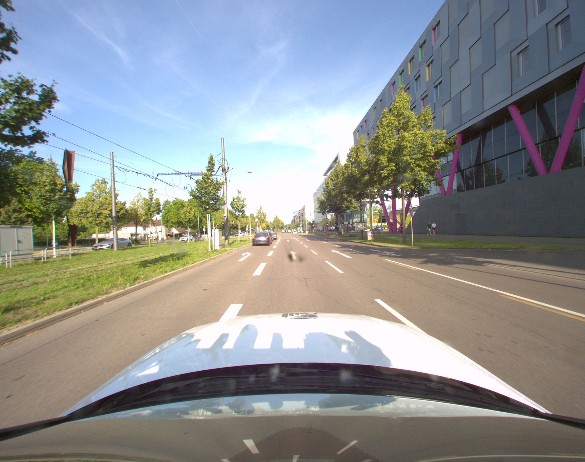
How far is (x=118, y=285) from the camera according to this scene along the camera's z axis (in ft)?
19.9

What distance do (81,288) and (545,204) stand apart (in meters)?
27.9

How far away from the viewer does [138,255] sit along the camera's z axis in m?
18.4

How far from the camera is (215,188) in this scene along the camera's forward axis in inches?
587

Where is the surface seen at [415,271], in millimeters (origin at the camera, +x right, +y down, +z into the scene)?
(4237, 1460, 7819)

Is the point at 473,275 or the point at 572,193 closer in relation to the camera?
the point at 473,275

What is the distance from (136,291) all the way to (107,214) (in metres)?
38.6

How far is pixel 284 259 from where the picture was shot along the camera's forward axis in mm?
11922

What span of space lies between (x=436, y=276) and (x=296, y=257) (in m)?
7.55

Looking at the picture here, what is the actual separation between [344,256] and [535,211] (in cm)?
1775

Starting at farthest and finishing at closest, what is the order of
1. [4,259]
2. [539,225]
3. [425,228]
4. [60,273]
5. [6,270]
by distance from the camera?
[425,228] > [539,225] > [4,259] > [6,270] > [60,273]

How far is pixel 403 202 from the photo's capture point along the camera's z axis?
18.2m

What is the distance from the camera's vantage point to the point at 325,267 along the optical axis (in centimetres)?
911

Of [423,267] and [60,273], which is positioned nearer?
[423,267]

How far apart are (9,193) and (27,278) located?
39919mm

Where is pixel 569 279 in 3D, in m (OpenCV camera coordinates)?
(7.51, 1.35, 6.02)

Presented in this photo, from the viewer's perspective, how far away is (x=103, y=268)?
35.1 feet

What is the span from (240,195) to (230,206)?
170 cm

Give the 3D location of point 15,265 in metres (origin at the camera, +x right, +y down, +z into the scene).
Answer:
(-16.42, 2.04, 12.79)

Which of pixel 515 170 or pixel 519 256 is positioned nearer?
pixel 519 256

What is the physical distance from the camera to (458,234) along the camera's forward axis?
2606 cm

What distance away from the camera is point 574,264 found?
7.72 meters

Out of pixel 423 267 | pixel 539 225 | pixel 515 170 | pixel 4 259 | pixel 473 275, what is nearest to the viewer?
pixel 473 275
